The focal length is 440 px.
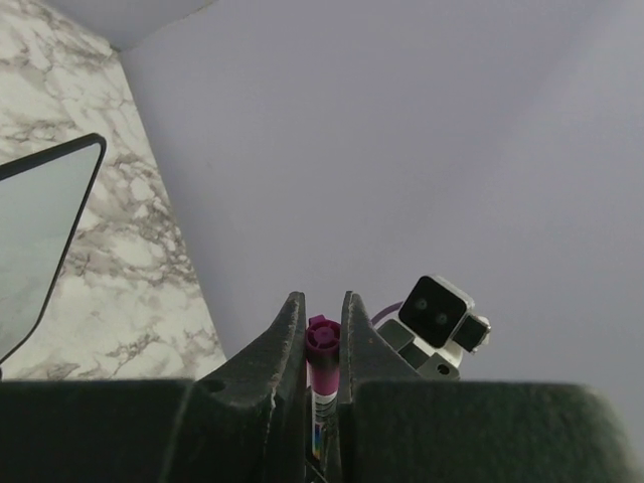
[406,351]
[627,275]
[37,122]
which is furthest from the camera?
[627,275]

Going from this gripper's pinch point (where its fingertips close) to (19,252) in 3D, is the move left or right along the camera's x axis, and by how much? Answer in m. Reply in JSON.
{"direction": "left", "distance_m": 0.195}

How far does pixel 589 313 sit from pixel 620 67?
0.375 m

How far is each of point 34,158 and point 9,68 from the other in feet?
1.276

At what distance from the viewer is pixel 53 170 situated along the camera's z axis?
271mm

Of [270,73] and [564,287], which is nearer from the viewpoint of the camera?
[564,287]

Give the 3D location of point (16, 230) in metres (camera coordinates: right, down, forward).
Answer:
(-0.182, -0.006, 0.270)

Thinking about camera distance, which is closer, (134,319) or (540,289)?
(134,319)

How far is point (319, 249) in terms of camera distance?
747 mm

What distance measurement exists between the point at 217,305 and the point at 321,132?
351 millimetres

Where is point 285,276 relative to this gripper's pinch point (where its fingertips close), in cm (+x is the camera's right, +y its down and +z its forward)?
(-6.4, 4.0, 61.3)

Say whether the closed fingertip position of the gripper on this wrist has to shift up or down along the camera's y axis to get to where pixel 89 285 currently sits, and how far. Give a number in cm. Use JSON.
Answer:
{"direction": "down", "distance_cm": 3.1}

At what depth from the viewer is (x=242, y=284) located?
2.559 feet

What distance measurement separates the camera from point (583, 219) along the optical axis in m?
0.645

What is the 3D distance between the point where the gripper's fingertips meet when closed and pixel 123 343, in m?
0.470

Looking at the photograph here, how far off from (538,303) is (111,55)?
0.820m

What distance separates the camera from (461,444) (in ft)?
0.101

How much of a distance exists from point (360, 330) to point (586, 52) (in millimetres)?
733

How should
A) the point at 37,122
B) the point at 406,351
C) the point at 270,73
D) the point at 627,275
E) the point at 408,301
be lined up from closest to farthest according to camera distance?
the point at 406,351 < the point at 408,301 < the point at 37,122 < the point at 627,275 < the point at 270,73

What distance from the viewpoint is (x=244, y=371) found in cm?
8.1

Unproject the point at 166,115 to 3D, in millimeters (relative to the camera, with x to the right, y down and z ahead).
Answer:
(-280, -228, 807)

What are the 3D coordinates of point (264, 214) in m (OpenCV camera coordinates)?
(-0.099, -0.046, 0.769)

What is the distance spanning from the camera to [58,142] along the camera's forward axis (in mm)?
567

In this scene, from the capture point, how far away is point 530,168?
0.662 metres

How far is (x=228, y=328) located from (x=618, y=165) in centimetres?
68.5

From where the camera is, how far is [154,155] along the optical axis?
81.0 cm

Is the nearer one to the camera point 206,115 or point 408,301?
point 408,301
